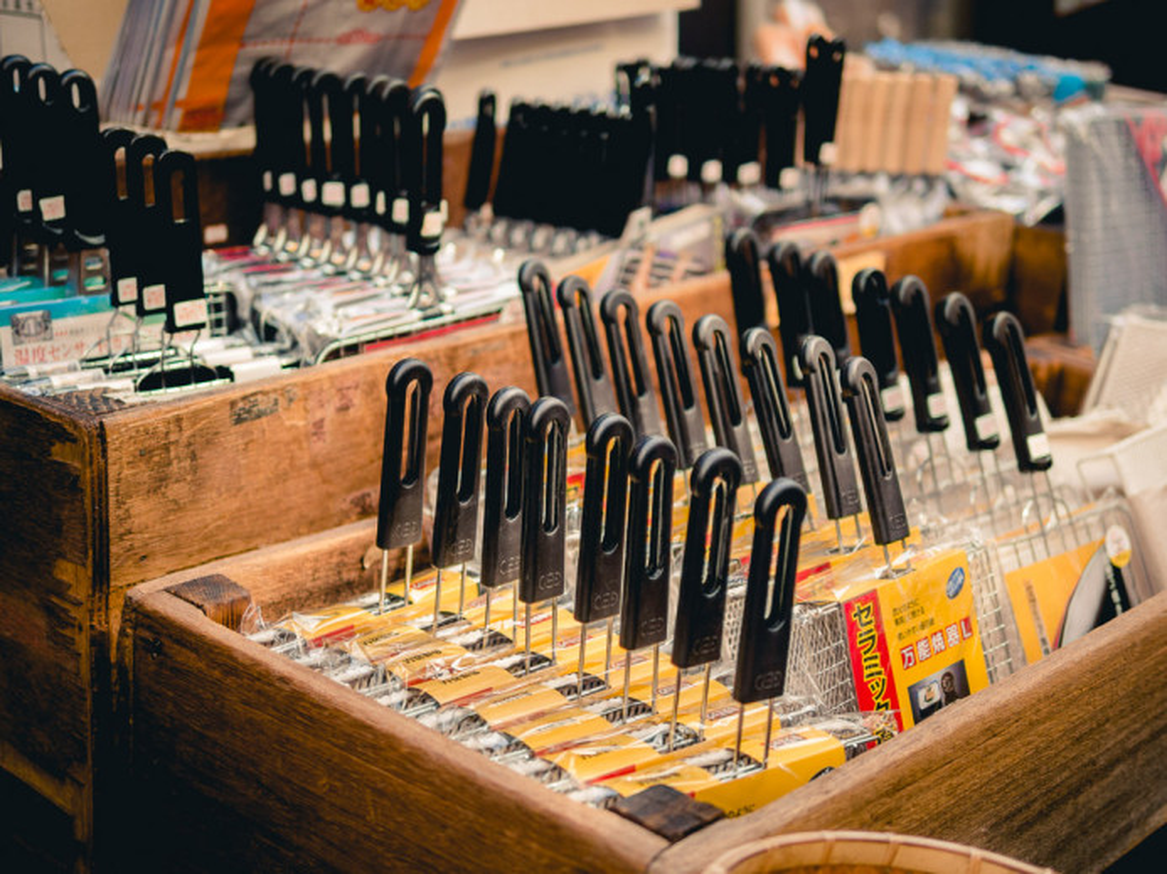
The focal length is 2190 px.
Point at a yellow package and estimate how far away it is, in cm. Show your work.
Pixel: (750, 785)
Edge pixels: (602, 785), (846, 755)
Span in the image = √((846 - 602)² + (785 - 755)²) = 246 px
Real span ≈ 12.8 cm
Distance = focal length × real span / span in the image = 2190 × 12.8 / 246 = 114.0 cm
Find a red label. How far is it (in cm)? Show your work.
Pixel: (871, 655)
Edge pixels: (859, 596), (901, 728)
Span in the image = √((901 - 859)² + (728 - 596)²) = 139 px
Real span ≈ 8.0 cm
Distance = focal length × real span / span in the image = 2190 × 8.0 / 139 = 126.0 cm
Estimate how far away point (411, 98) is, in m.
1.593
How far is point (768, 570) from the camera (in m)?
1.096
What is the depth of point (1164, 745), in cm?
135.4
